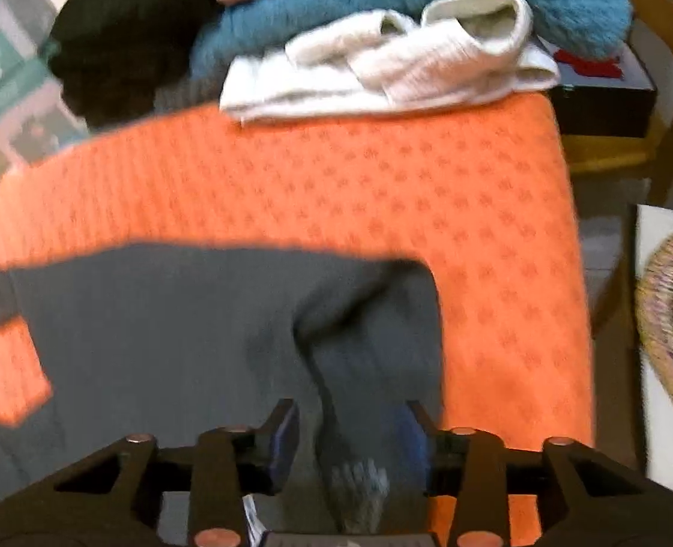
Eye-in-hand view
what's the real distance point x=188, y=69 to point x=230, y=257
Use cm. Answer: 25 centimetres.
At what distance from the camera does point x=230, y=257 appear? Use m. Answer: 0.32 metres.
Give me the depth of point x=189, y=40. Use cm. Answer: 40 centimetres.
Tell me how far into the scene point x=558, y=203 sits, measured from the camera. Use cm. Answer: 29 centimetres.
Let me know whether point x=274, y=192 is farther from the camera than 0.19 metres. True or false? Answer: True.
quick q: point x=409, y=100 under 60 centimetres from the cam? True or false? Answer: True.
